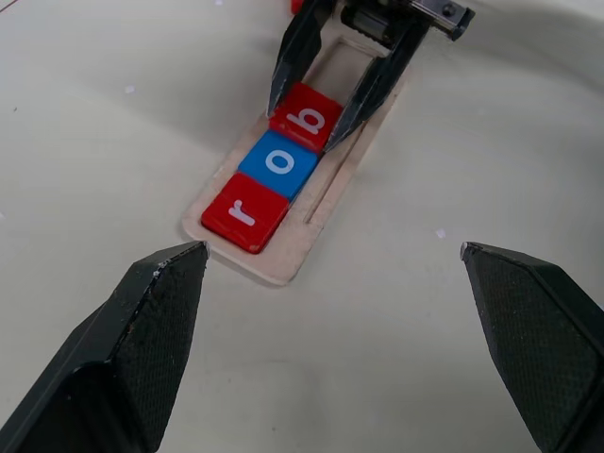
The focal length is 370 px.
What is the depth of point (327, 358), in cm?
15.8
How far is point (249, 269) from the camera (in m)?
0.169
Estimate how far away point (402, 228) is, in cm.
18.8
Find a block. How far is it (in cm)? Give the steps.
Position in the image: (277, 162)
Edge pixels: (252, 148), (306, 179)
Size in pixels = √((306 − 252)² + (179 − 148)²) = 62 px
True size ≈ 3.1 cm
Depth = focal length × true size ÷ size in pixels = 370 × 3.1 ÷ 62 = 18.5 cm
